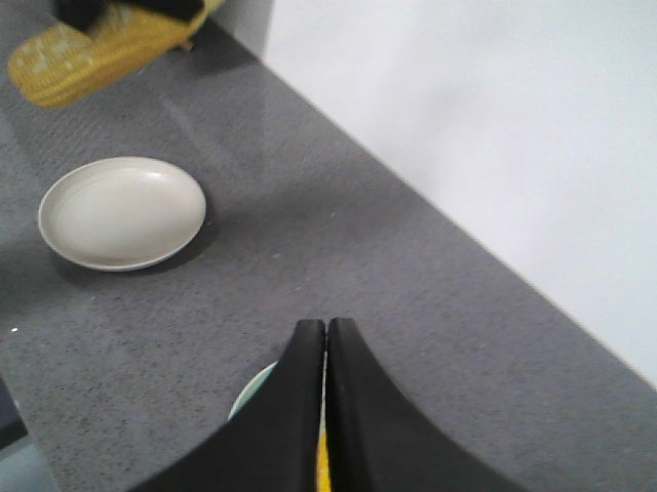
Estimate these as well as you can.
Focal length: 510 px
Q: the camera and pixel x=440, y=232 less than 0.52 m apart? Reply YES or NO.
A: NO
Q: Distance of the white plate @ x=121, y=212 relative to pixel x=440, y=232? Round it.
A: 0.45 m
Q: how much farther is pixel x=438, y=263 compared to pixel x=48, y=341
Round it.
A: Just about 0.18 m.
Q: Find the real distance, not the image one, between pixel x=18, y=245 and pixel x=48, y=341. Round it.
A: 0.15 m
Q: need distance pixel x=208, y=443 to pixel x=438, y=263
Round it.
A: They're about 0.66 m apart.
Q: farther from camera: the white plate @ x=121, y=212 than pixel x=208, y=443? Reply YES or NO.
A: YES
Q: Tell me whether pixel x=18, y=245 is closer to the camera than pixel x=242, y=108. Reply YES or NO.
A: YES
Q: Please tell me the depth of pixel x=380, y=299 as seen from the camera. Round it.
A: Looks like 0.64 m.
